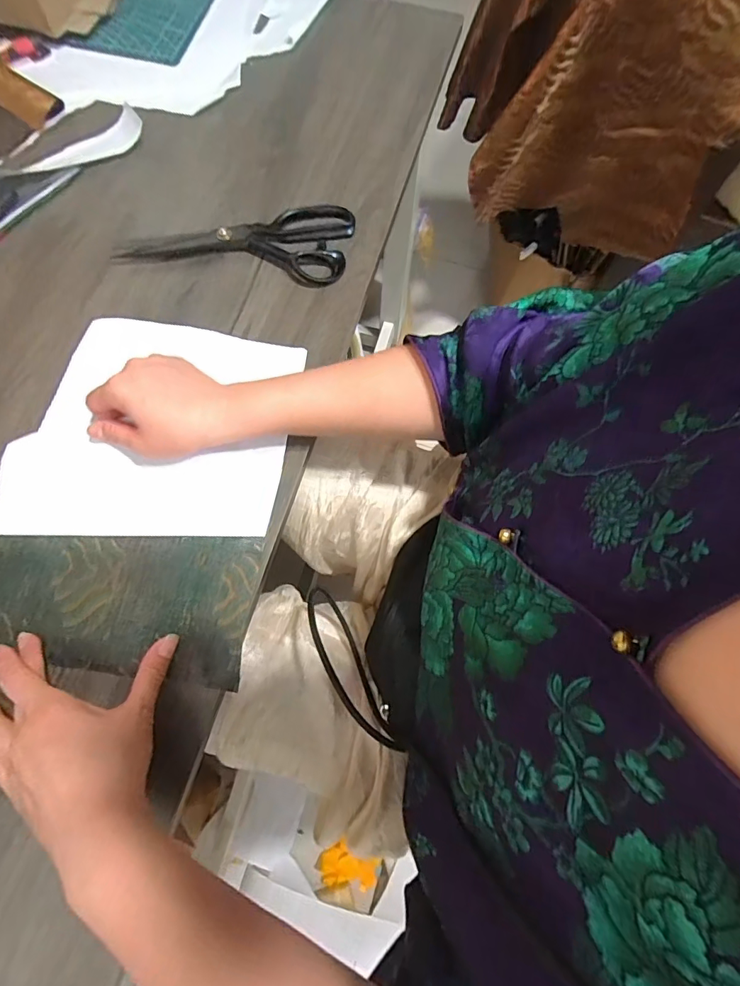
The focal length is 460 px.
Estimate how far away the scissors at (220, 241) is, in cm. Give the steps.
Edges: (115, 254), (344, 254)
Physical size across the view ≈ 24.0 cm
Size in pixels = 344 − 115 = 229 px
Distance from the camera = focal length × physical size / size in pixels = 460 × 24.0 / 229 = 48.2 cm
